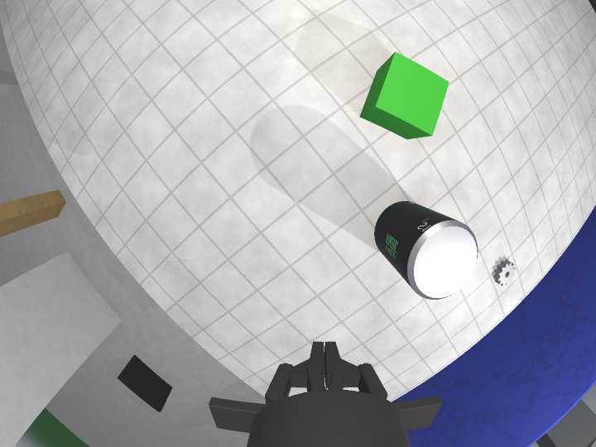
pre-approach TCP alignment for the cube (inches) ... right: 3, up: 7
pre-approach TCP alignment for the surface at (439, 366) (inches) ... right: 9, down: 8
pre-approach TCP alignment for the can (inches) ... right: 3, up: 2
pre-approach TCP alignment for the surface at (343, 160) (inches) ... right: 1, up: 5
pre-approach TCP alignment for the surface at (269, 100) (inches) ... left: 2, up: 7
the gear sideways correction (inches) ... right: 11
